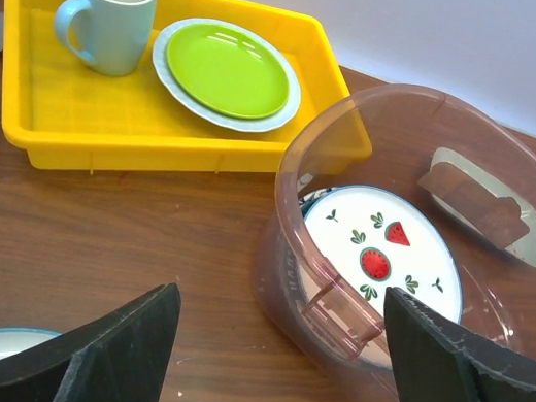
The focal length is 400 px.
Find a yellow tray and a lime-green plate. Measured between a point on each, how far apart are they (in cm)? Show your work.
Yellow tray: at (76, 118), depth: about 40.7 cm
Lime-green plate: at (228, 68), depth: about 48.6 cm
Offset across the image: about 16.3 cm
Depth offset = 48.6 - 40.7 = 7.9 cm
Distance = sqrt(offset across the image^2 + depth offset^2) = sqrt(16.3^2 + 7.9^2) = 18.1 cm
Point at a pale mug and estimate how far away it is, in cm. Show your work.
Location: (108, 11)
Opposite edges: (56, 14), (151, 30)
Size in pixels = sqrt((151 - 56)^2 + (30 - 14)^2) = 96 px
Real size: about 9.2 cm
Distance = focal length * real size / size in pixels = 400 * 9.2 / 96 = 38.3 cm
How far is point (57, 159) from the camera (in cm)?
35.5
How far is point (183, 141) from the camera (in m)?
0.379
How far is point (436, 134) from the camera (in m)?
0.465
